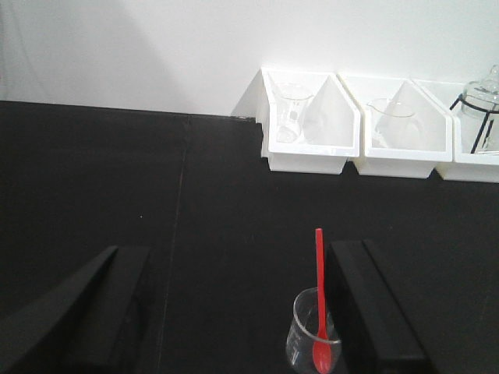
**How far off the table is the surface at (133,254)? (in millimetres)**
293 millimetres

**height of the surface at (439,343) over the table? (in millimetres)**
311 millimetres

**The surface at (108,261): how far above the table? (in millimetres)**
294 millimetres

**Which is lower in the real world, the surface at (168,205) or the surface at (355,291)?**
the surface at (168,205)

